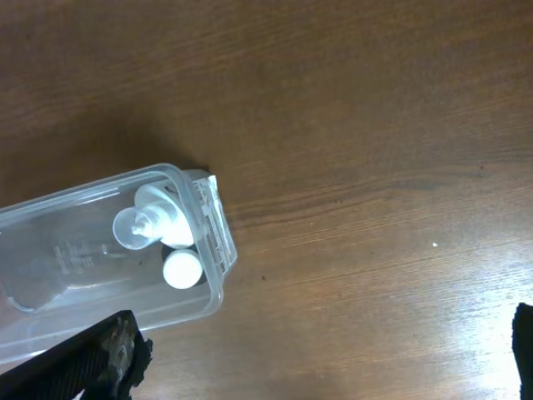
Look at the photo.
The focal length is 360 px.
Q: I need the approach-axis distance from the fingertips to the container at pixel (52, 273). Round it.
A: 27 cm
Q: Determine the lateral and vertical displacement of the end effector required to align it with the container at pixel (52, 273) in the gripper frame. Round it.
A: left: 31 cm, then down: 18 cm
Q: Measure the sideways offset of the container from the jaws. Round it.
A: left: 31 cm
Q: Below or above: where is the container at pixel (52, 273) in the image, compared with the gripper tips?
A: above
